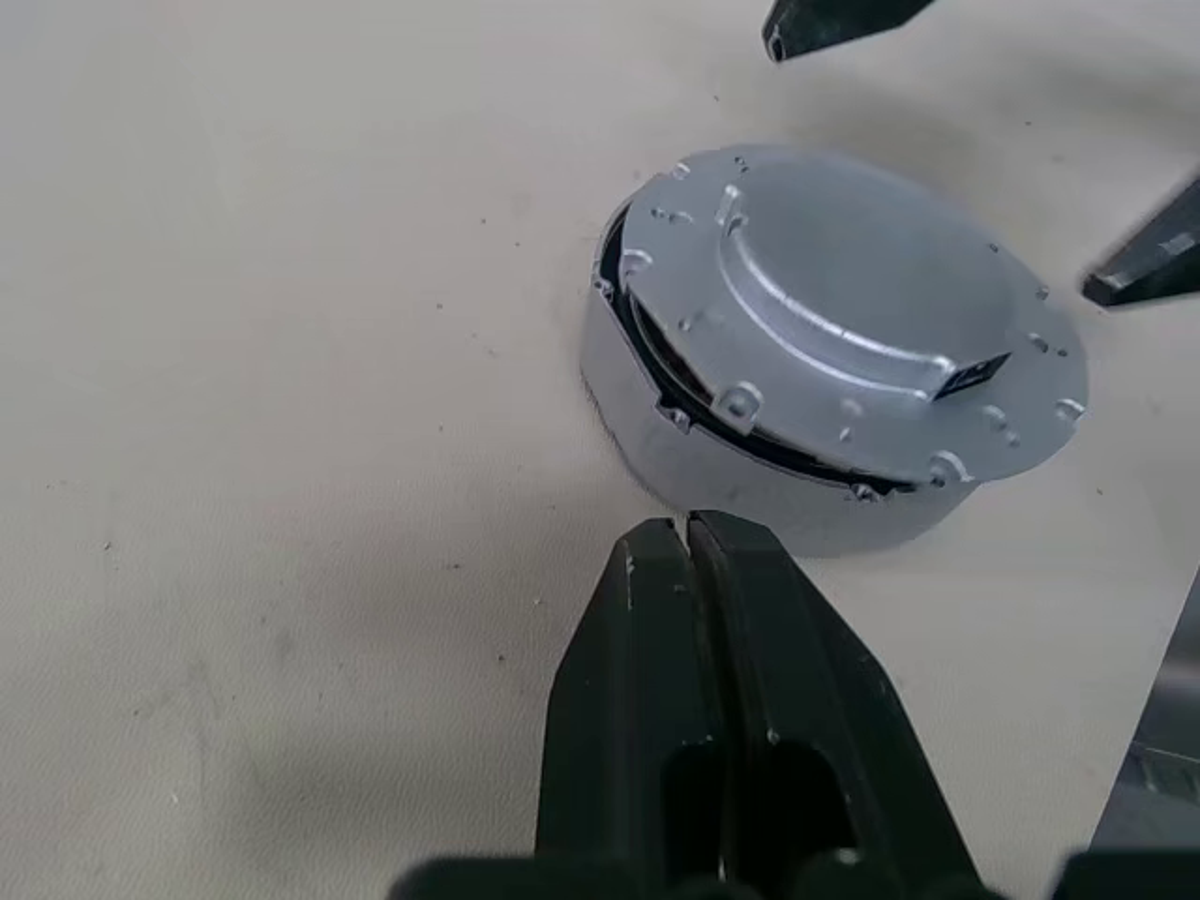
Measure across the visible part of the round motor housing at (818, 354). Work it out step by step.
Real size ≈ 8.7 cm
Opposite edges: (592, 268), (1062, 447)
Size in the image = √((1062 − 592)² + (447 − 268)²) = 503 px
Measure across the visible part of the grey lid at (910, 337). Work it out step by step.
Real size ≈ 8.8 cm
Opposite edges: (624, 231), (1085, 402)
Size in the image = √((1085 − 624)² + (402 − 231)²) = 492 px
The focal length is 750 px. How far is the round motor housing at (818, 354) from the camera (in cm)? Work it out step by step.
Distance = focal length × real size ÷ size in the image = 750 × 8.7 ÷ 503 = 13.0 cm
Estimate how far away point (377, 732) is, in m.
0.115
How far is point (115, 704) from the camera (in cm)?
11.0
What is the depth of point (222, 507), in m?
0.131
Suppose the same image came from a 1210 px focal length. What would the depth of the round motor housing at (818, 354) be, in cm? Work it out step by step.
Distance = focal length × real size ÷ size in the image = 1210 × 8.7 ÷ 503 = 20.9 cm
